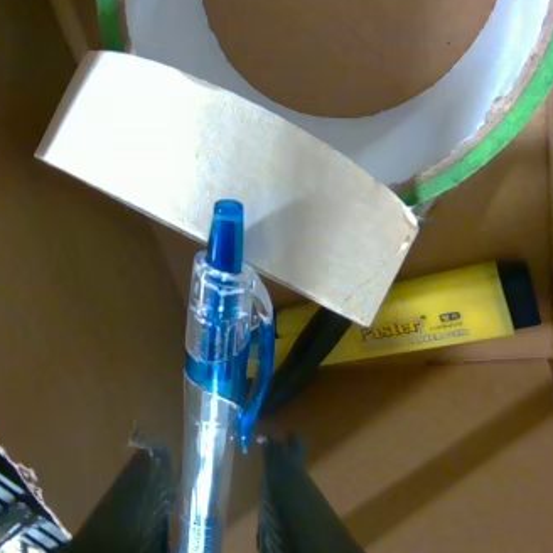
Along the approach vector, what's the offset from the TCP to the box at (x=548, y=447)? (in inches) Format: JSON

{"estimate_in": 1.9}

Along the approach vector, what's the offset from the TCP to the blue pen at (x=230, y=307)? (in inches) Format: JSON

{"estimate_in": 0.3}

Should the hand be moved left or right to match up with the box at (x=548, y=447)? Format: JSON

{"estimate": "right"}

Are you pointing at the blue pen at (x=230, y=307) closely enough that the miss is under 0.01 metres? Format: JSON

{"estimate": false}

